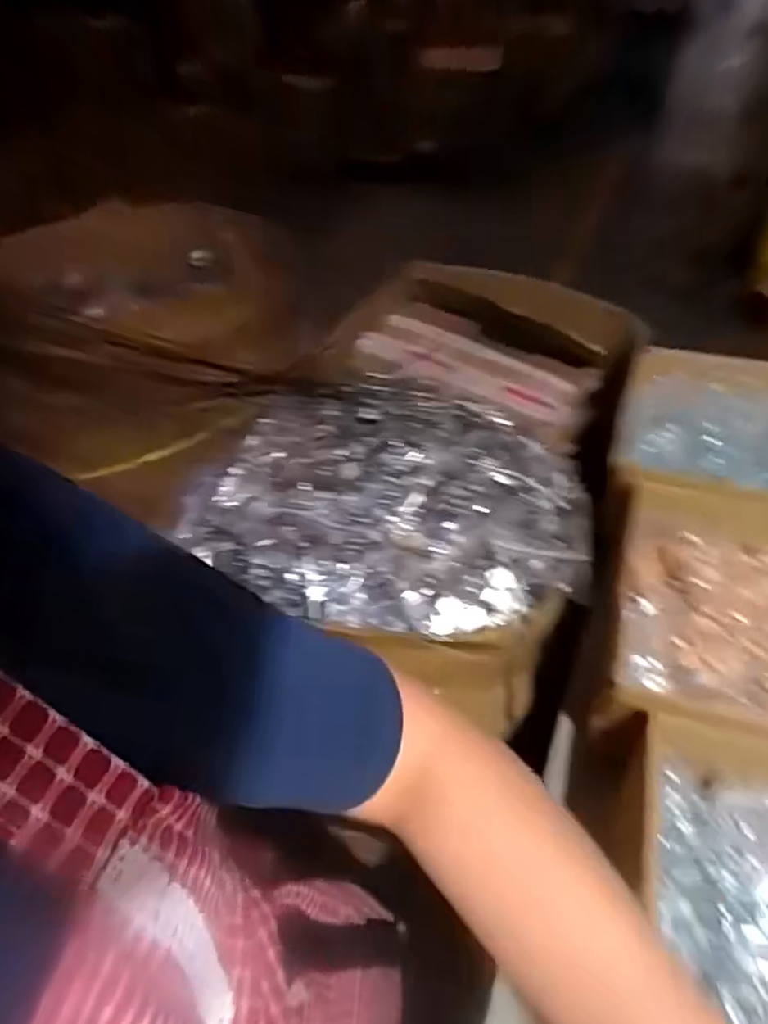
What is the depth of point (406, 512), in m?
0.624
